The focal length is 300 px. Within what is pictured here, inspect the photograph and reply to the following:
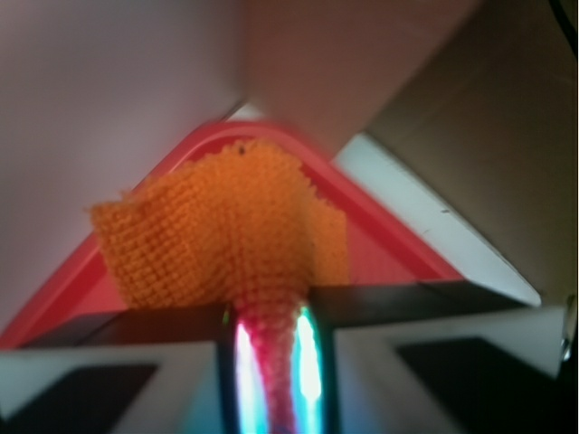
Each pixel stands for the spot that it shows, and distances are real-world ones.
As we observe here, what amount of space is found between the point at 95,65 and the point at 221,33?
0.069m

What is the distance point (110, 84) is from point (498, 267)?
0.934 ft

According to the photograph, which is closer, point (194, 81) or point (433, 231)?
point (194, 81)

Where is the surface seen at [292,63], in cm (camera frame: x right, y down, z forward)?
(0.9, -8.1, 15.0)

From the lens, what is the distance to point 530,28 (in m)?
0.104

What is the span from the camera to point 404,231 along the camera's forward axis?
0.199 meters

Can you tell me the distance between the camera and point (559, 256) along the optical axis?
7.23 inches

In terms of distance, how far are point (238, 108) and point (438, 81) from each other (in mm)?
127

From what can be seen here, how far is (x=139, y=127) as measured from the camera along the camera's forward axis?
0.145m

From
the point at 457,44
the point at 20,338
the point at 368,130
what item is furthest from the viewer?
the point at 368,130

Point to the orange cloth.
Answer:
[222,235]

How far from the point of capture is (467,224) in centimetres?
22.8

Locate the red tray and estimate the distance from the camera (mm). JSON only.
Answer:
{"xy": [380, 244], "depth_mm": 212}

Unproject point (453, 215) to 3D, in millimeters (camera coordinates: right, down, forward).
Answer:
(140, -4, 229)

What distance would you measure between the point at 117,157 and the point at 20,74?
63 mm

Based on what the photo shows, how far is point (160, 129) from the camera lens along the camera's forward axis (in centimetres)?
15.8

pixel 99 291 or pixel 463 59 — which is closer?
pixel 463 59

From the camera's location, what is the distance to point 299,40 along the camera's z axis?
0.134 m

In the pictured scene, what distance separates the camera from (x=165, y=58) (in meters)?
0.129
